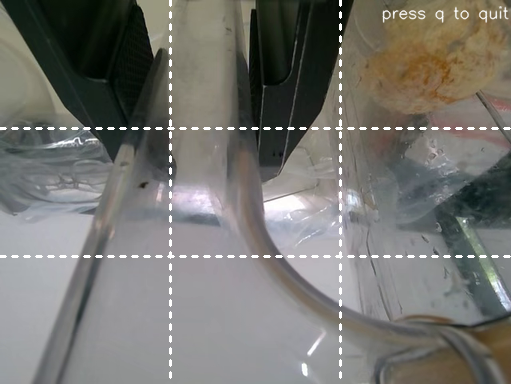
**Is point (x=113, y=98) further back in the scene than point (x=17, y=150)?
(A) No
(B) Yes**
A

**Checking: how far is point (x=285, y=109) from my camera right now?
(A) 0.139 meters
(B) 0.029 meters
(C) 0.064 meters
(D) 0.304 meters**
C

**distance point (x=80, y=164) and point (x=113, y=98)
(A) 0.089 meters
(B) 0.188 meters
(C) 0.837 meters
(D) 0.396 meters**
D

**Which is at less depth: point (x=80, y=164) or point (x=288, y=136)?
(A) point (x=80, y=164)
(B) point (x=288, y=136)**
B

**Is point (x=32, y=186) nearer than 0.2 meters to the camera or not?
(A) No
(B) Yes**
A

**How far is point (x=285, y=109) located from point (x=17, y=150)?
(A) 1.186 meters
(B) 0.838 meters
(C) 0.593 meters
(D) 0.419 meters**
D

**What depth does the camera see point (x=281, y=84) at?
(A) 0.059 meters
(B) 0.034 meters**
A

